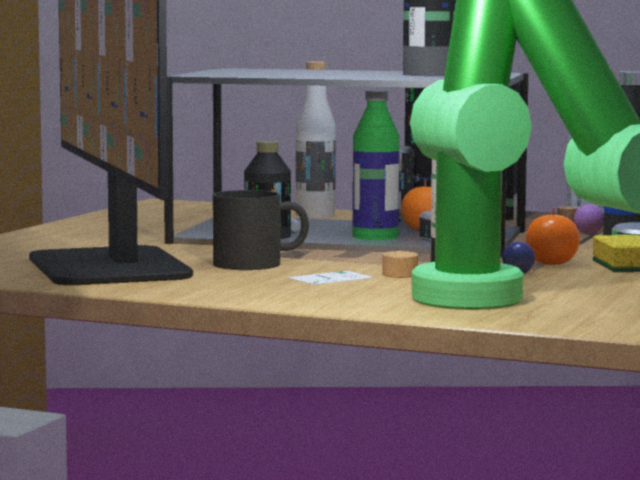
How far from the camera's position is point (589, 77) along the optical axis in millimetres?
1825

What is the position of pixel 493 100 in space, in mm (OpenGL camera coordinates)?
(185, 149, -1832)

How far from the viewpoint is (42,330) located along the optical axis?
4694 millimetres

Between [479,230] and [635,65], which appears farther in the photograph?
[635,65]

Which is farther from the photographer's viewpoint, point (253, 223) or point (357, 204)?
point (357, 204)

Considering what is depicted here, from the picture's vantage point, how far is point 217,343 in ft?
17.079

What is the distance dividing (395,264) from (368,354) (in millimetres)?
3194

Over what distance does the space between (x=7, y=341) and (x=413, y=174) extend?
2273 mm

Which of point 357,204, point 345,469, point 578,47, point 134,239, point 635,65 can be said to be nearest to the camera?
point 578,47

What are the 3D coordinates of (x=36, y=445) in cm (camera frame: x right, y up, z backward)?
(-58.7, -42.5, -355.0)

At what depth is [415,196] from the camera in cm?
234.4

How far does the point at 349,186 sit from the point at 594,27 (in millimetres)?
869

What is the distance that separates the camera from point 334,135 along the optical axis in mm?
2567

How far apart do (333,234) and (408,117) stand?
1.010 ft

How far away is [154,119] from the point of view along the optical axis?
1819mm

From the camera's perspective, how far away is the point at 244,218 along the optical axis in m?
2.091

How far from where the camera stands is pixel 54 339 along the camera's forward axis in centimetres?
518.6

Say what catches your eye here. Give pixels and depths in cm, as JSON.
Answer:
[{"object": "monitor", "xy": [115, 132], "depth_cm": 201.6}, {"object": "mug", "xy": [251, 229], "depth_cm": 209.4}]
